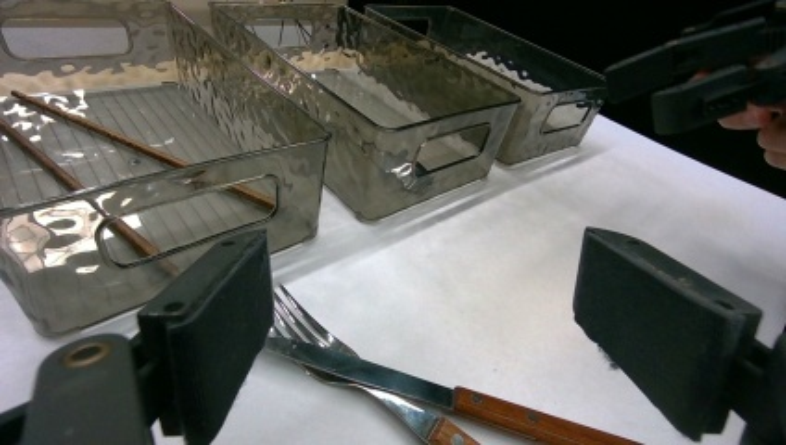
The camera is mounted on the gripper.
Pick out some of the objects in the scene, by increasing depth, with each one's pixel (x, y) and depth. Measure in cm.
- knife with wooden handle: [532, 425], 18.3 cm
- fork with wooden handle: [291, 321], 21.5 cm
- brown wooden chopstick: [141, 245], 22.6 cm
- brown wooden chopstick: [245, 191], 28.0 cm
- clear gray plastic bin: [360, 210], 28.8 cm
- clear gray plastic bin: [136, 143], 29.9 cm
- clear gray plastic bin: [560, 99], 36.6 cm

